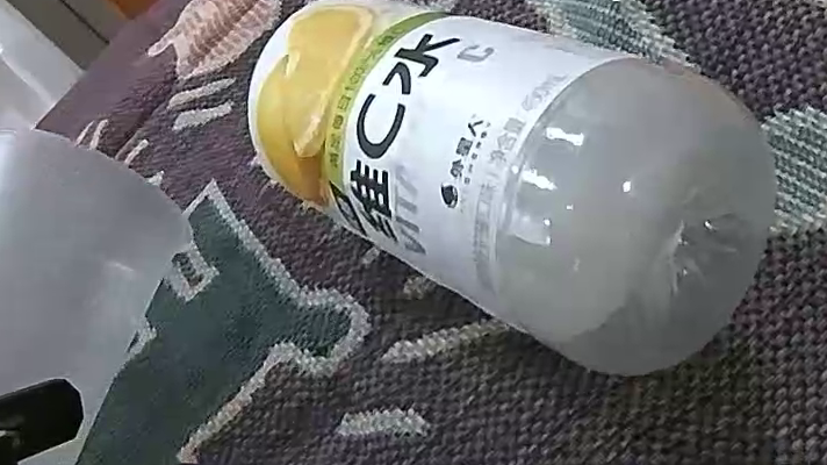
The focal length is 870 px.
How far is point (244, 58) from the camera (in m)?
0.356
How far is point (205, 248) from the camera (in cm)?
30.1
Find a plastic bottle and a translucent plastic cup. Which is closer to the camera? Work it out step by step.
Plastic bottle: pixel (591, 194), depth ≈ 15.2 cm
Translucent plastic cup: pixel (63, 247), depth ≈ 24.1 cm
Depths: 15.2 < 24.1
Closer: plastic bottle
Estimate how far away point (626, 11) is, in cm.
22.7
